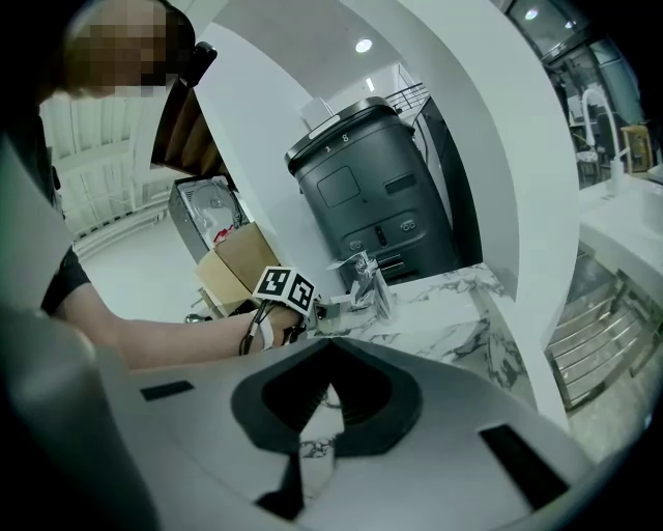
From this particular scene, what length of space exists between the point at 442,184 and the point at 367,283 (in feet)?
2.984

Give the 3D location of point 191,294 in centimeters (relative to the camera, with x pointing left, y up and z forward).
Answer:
(263.6, -58.7, 231.3)

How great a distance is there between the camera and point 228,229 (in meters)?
1.045

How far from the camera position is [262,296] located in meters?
0.244

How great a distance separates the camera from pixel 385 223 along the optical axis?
596 mm

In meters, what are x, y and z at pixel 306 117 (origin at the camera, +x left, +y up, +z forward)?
(0.286, 1.573, 1.333)

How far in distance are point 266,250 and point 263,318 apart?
600 mm

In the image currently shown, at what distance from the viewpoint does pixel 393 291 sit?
35.4 cm

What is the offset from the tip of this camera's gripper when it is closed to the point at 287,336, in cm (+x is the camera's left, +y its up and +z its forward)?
(7.5, -8.2, 15.9)

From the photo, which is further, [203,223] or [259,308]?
[203,223]

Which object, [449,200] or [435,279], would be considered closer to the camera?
[435,279]

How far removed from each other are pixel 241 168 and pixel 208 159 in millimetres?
1719

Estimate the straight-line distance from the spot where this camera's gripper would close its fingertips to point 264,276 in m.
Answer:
0.203

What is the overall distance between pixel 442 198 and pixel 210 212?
1.896 metres

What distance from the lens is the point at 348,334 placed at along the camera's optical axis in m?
0.346

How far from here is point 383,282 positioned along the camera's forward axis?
11.55 inches

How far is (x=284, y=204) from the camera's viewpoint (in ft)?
2.653

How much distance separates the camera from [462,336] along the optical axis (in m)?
0.234

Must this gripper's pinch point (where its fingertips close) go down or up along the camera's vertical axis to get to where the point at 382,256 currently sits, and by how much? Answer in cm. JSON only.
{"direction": "up", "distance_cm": 7.8}

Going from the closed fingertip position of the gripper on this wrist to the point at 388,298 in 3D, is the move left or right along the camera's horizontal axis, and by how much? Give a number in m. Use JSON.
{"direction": "right", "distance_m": 0.121}

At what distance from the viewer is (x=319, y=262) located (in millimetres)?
949

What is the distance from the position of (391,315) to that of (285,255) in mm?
598

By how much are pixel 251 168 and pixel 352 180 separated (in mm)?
515

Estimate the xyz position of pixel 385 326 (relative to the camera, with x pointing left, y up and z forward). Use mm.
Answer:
(-115, -137, 316)

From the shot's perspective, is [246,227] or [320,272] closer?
[246,227]

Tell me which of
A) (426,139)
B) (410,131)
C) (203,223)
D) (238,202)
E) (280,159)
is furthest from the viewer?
(238,202)

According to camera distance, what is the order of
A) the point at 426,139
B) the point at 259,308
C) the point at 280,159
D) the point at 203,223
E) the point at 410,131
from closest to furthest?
the point at 259,308, the point at 410,131, the point at 426,139, the point at 280,159, the point at 203,223
